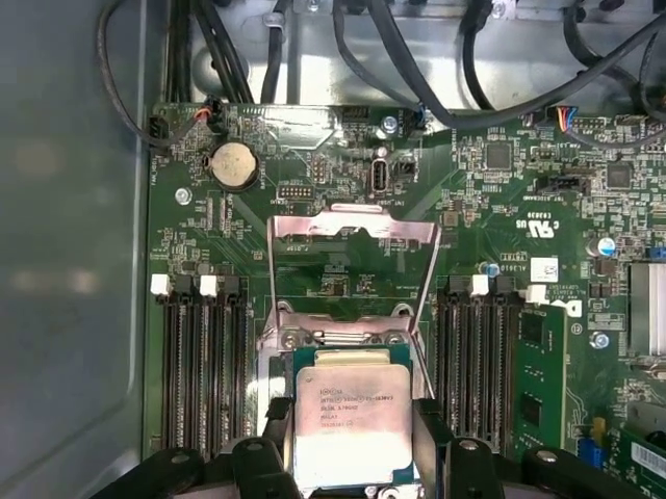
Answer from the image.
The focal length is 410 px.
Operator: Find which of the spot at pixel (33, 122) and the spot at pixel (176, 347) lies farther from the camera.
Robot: the spot at pixel (176, 347)
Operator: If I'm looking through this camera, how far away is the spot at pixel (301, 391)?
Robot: 6.0in
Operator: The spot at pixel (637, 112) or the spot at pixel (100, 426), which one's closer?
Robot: the spot at pixel (100, 426)
